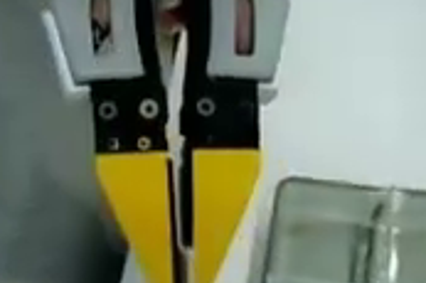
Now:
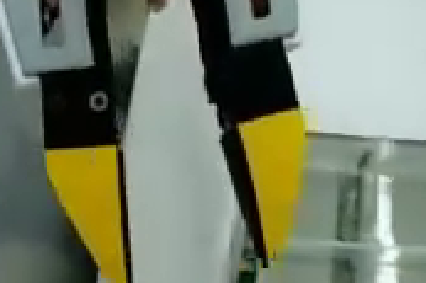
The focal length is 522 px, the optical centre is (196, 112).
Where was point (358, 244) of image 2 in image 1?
out of view
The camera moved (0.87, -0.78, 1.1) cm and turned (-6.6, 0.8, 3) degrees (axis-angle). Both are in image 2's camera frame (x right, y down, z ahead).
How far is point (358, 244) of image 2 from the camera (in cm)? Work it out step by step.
Same point in image 1: out of view, so can't triangulate
Depth by eye ≈ 25.6 cm
